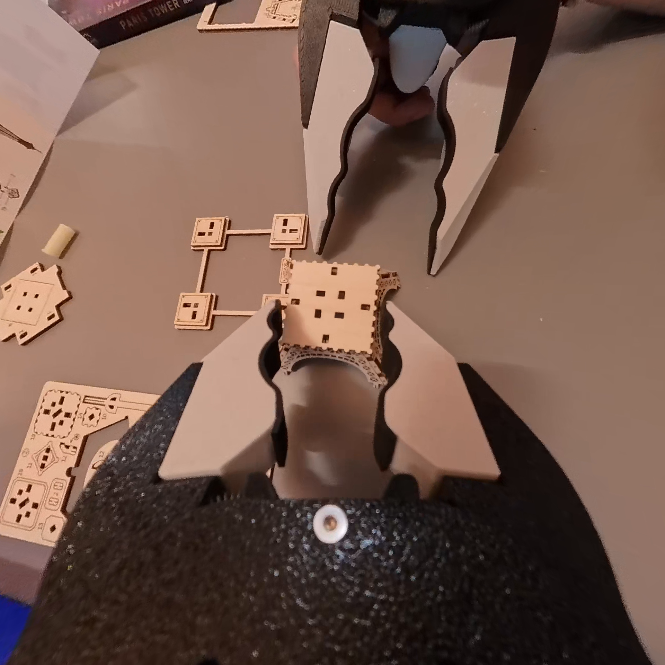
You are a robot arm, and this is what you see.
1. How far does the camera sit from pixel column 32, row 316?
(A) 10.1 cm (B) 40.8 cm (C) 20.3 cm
C
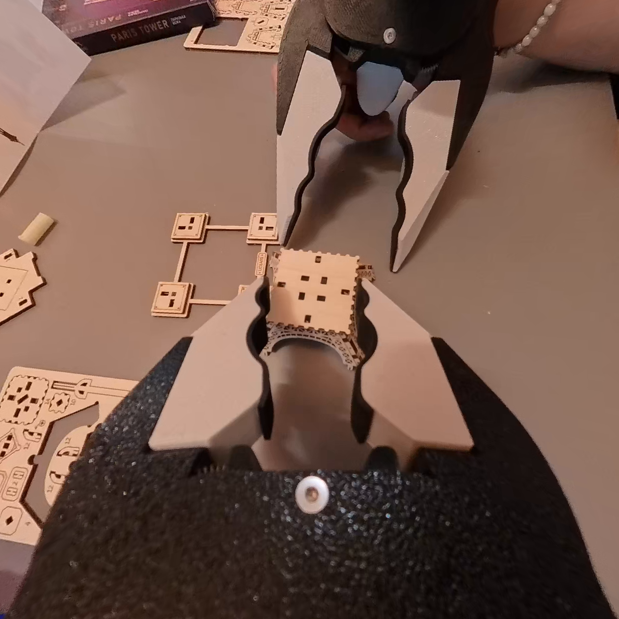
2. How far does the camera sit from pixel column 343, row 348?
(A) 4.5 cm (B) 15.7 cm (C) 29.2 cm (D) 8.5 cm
B
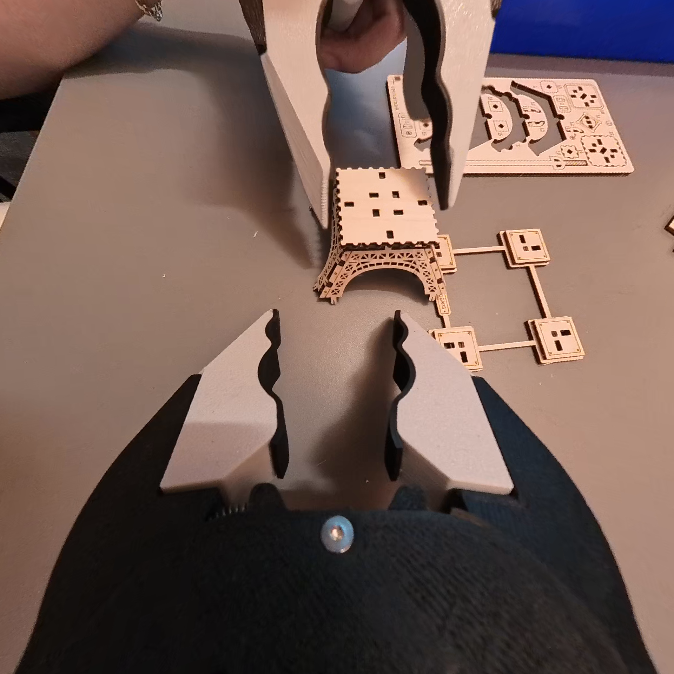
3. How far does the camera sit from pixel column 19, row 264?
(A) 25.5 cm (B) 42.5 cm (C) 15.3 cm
C
